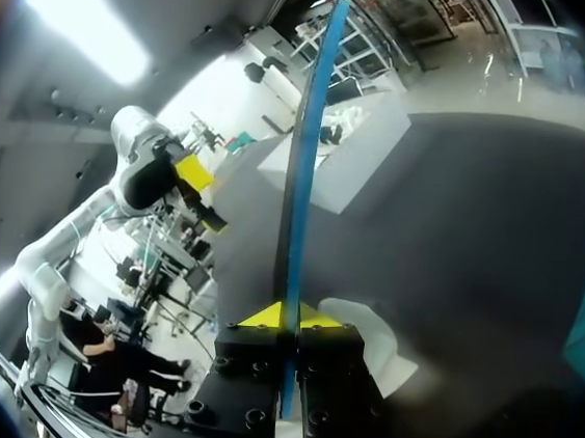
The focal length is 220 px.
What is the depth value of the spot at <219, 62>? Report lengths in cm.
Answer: 369.0 centimeters
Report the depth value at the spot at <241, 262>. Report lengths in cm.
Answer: 57.3 centimeters
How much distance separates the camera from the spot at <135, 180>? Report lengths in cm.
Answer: 23.9 centimeters
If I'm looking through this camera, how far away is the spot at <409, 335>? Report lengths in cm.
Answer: 18.2 centimeters
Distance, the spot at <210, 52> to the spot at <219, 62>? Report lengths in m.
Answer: 0.364 meters
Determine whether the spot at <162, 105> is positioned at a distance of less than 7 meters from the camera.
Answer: yes
